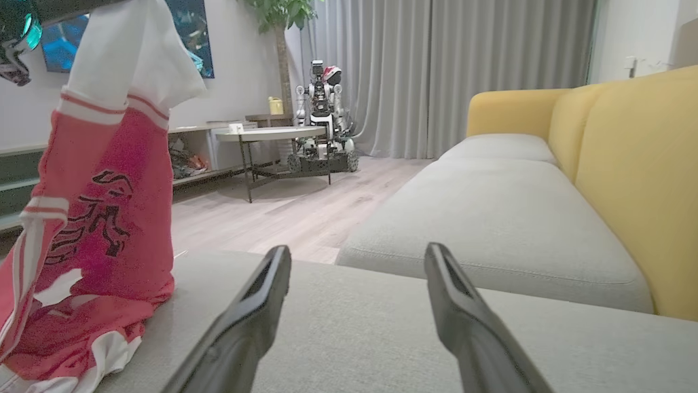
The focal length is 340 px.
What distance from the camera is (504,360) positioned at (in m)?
0.06

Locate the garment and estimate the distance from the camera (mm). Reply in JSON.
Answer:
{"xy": [100, 225], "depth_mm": 348}

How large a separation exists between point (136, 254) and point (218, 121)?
9.850ft

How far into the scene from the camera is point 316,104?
10.153 ft

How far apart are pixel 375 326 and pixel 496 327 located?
0.954 feet

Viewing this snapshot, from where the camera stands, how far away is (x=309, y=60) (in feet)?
14.13

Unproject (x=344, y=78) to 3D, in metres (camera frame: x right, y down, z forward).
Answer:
(-0.052, -1.406, 4.160)

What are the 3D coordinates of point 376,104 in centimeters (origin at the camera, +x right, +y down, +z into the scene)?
(32.4, -107.7, 405.4)

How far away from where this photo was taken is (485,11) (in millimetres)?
3365

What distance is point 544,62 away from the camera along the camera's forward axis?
3233 mm

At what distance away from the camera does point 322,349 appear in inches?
12.24

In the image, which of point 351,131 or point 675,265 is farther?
point 351,131

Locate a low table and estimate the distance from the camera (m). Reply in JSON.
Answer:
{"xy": [271, 134], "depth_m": 2.216}

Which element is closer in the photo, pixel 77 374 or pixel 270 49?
pixel 77 374

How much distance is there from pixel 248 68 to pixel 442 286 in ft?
12.28

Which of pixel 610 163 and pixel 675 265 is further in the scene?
pixel 610 163

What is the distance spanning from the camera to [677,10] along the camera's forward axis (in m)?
1.32

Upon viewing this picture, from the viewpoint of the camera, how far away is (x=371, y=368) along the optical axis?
0.28 metres

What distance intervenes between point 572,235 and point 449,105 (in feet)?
10.86
